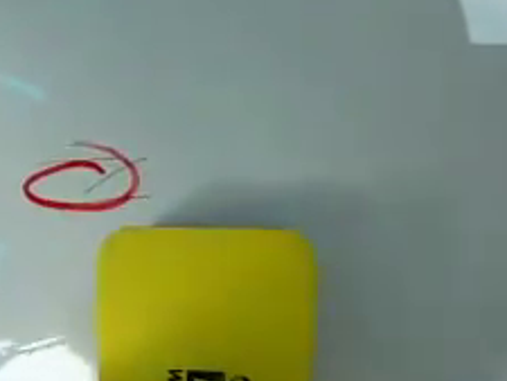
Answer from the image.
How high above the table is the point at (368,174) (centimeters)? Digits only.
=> 0.0
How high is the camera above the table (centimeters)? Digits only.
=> 12.8
